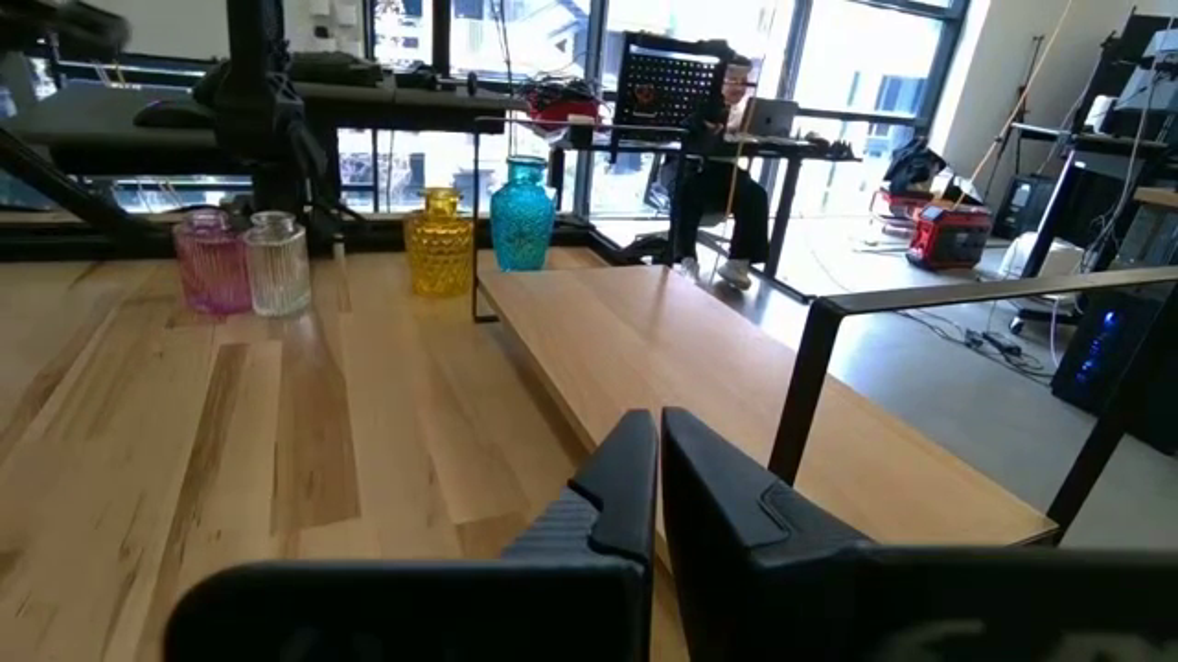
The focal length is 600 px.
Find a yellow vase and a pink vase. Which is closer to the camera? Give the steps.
Yellow vase: at (438, 232), depth: about 58.9 cm
Pink vase: at (210, 249), depth: about 49.7 cm
Comparison: 49.7 < 58.9
Answer: pink vase
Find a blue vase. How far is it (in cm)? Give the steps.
Position in the image: (521, 203)
Opposite edges: (492, 214), (553, 214)
Size in pixels = 553 - 492 = 61 px
Physical size: about 6.6 cm
Distance from the camera = focal length * physical size / size in pixels = 600 * 6.6 / 61 = 64.9 cm
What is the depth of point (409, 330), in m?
0.527
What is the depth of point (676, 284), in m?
0.570
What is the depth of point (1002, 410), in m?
2.320
